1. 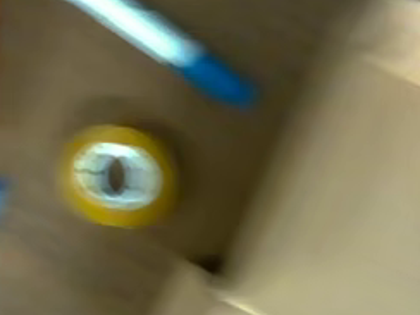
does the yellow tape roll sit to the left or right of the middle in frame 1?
left
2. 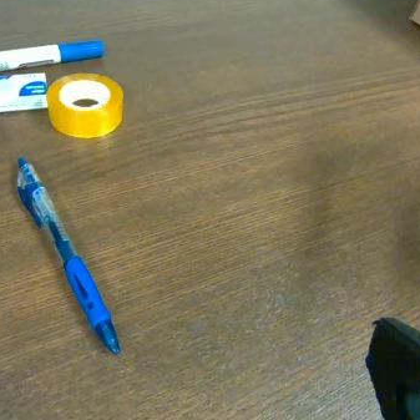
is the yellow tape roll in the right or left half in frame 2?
left
